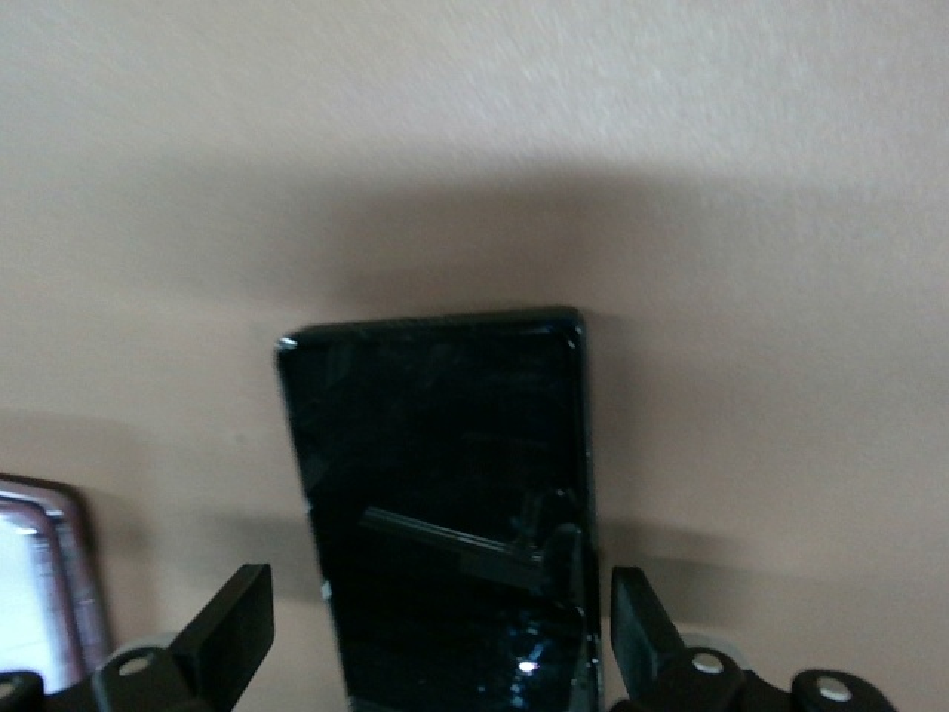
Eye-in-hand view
- For the hand to aim right at the slab phone near (439, 490), up or down according to its camera?
a: up
b: down
- a
- Is the pale lavender phone near (37, 571) within a radius of 0.2 m around the gripper fingertips?
a: Yes
b: No
- a
